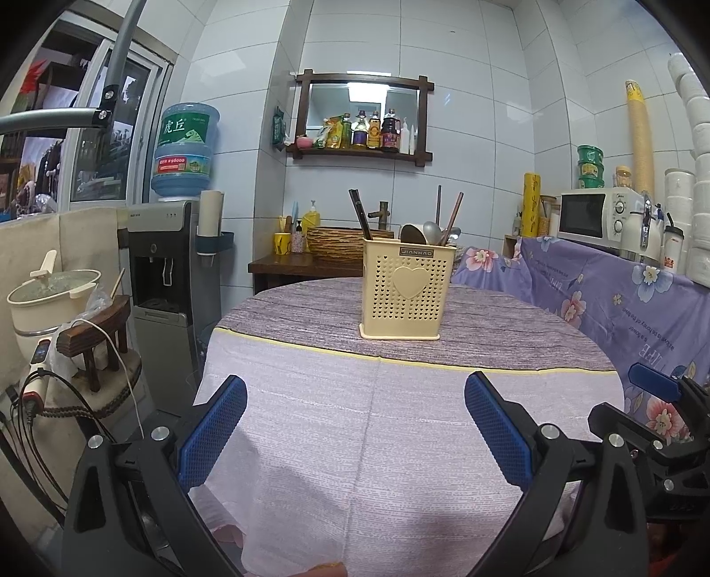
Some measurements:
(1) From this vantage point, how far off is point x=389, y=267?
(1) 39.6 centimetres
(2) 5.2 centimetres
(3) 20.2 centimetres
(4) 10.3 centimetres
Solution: 1
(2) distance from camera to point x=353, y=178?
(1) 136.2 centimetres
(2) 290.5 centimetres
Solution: 1
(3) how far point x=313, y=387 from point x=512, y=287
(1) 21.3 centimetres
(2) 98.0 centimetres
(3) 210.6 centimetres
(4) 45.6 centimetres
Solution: 2
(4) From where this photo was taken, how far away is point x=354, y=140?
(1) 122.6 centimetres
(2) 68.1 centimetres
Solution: 1
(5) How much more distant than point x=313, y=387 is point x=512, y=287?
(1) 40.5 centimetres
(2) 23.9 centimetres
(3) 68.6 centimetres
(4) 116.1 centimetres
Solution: 3
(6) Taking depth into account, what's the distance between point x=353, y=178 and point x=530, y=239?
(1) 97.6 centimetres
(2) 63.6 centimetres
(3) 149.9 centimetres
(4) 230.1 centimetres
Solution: 1
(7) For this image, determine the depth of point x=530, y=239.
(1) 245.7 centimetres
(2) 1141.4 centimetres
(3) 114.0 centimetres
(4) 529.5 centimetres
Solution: 3
